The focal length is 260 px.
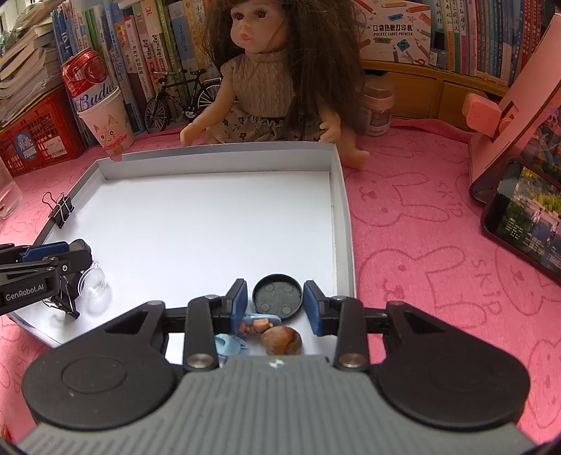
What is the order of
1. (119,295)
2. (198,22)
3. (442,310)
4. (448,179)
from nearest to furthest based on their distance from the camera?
(442,310) → (119,295) → (448,179) → (198,22)

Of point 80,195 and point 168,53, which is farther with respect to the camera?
point 168,53

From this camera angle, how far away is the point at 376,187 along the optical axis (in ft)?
0.808

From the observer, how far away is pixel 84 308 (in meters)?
0.171

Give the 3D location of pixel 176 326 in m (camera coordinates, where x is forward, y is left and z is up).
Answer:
(0.084, 0.036, -0.037)

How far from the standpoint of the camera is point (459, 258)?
180mm

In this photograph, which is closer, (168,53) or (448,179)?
(448,179)

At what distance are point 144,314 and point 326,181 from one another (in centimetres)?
20.7

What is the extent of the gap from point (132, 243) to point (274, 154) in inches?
6.42

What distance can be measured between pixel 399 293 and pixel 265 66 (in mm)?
253

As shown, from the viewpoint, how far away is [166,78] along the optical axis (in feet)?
1.123

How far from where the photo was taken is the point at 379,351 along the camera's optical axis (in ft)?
0.454

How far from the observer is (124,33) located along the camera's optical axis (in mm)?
283

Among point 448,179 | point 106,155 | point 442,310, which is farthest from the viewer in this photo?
point 106,155

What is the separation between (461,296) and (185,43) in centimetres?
46.9

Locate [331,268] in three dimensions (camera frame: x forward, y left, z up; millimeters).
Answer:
(186, -40, -33)

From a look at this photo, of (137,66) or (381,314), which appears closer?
(381,314)

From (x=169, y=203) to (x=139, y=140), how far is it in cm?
20.9

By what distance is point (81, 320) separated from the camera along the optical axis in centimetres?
16.4

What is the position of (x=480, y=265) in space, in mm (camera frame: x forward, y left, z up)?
(171, -173, -37)

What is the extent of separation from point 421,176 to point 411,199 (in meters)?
0.046

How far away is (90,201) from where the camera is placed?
0.885 ft

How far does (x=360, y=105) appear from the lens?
0.918ft
